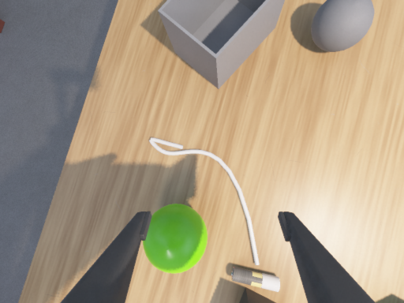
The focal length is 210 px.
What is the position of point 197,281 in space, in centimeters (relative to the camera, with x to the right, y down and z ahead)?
(-0.5, 15.2, 24.2)

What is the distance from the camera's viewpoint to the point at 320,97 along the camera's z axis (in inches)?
9.77

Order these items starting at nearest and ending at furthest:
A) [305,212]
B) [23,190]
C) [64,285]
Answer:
[305,212]
[64,285]
[23,190]

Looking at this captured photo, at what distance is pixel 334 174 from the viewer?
23.8cm

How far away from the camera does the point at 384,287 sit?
22.1cm

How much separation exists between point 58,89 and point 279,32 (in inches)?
58.17

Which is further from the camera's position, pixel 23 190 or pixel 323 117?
pixel 23 190

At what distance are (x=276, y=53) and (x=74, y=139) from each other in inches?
11.23

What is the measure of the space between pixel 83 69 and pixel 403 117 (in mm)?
1530

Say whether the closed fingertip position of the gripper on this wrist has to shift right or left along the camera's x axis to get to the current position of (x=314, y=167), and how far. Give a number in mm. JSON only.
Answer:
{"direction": "right", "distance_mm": 124}

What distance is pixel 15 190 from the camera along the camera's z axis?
1.277 m

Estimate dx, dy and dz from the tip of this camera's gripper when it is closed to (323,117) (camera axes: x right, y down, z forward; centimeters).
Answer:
(13.7, -7.7, 12.1)

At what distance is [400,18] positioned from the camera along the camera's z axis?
247mm

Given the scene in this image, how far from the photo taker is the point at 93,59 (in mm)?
1310

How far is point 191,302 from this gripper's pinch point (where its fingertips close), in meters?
0.181

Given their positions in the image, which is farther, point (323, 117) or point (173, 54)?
point (173, 54)

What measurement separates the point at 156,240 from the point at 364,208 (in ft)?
0.743

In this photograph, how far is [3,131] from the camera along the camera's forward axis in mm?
1329

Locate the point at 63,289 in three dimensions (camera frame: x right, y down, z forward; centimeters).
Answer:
(-17.3, 17.3, 25.9)

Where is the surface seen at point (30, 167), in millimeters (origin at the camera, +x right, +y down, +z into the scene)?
(-1056, 95, 1282)

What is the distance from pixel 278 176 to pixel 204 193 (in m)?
0.091

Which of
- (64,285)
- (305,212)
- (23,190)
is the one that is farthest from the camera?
(23,190)

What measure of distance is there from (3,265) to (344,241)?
5.817 feet

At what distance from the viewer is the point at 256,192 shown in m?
0.245

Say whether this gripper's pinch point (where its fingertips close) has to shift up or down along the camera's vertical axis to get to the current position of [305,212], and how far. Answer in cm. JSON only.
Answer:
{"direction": "down", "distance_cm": 3.3}

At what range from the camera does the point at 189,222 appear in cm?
19.7
